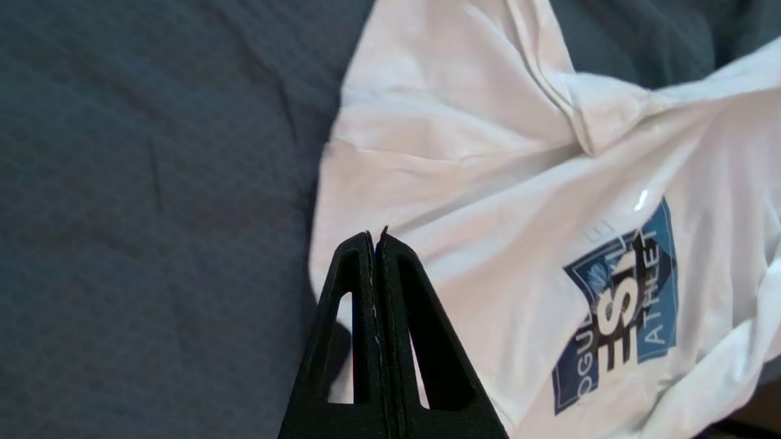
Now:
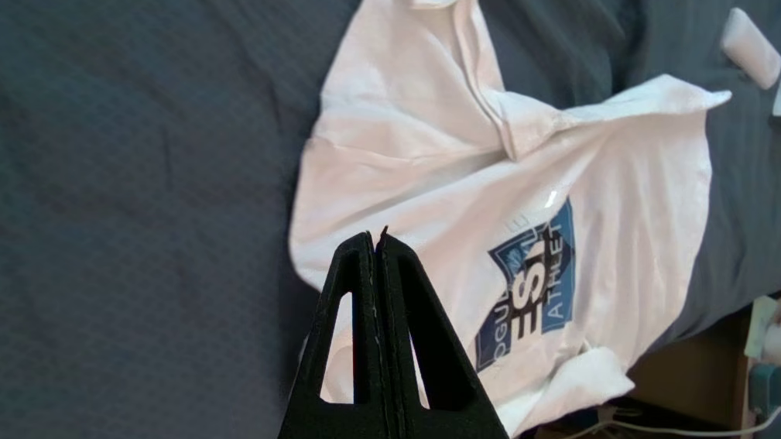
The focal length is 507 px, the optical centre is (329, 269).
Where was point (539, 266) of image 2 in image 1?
[630, 282]
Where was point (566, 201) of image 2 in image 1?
[662, 202]
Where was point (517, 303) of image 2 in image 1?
[604, 328]
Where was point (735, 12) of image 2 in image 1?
out of view
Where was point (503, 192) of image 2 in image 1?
[579, 194]
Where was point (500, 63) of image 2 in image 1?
[567, 40]
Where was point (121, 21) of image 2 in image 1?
[93, 19]
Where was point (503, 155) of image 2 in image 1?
[577, 150]
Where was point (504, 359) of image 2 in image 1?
[590, 396]
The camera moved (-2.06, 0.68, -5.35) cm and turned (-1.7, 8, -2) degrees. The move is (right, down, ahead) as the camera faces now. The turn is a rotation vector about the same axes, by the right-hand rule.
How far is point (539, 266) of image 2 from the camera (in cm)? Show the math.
Match in image 1: (630, 282)
Lens distortion: small
Without the rotation = (630, 282) rotated by (1.7, -8, 2) degrees = (541, 275)
Shift in y = 275 - 266 = 9 px, too small to triangulate
Depth ~ 41.4 cm
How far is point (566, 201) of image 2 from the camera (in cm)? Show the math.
Match in image 1: (662, 202)
Lens distortion: small
Without the rotation = (662, 202) rotated by (1.7, -8, 2) degrees = (572, 202)
Shift in x = 572 - 566 = 6 px, too small to triangulate
Depth ~ 41.8 cm
